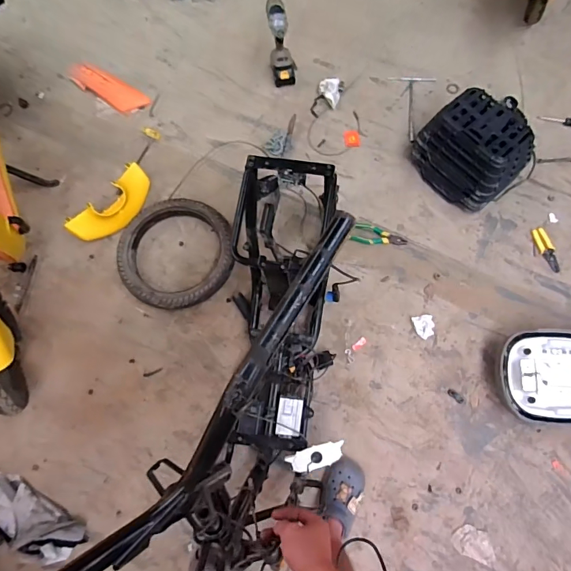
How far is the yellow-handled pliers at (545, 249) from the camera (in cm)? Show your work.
Edges: (534, 228), (558, 273)
Physical size across the line of sight ≈ 16.8 cm
Apparent size = √((558 - 534)² + (273 - 228)²) = 51 px
Focal length ≈ 410 px
Depth = focal length × physical size / apparent size = 410 × 16.8 / 51 = 135.1 cm
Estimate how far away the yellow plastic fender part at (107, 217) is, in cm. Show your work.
Edges: (77, 238), (147, 174)
Physical size across the line of sight ≈ 30.3 cm
Apparent size = √((147 - 77)² + (238 - 174)²) = 95 px
Depth = focal length × physical size / apparent size = 410 × 30.3 / 95 = 130.8 cm
